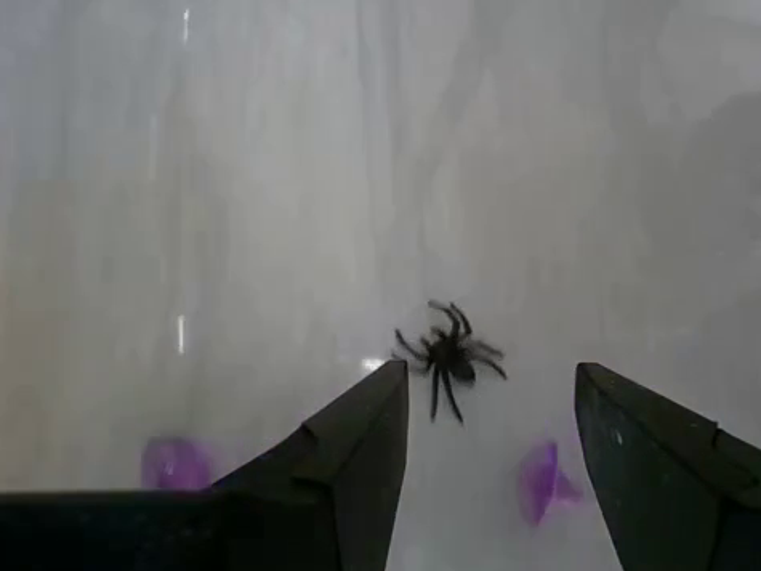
> If the small purple trinket @ (177, 464) is handed over to where the small black spider @ (447, 355) sits, which way does it travel in the image, left or right?
A) left B) right
B)
> If I drag the small black spider @ (447, 355) straight away from the small purple trinket @ (177, 464), which way does it move in the image, right or left?
A) right B) left
A)
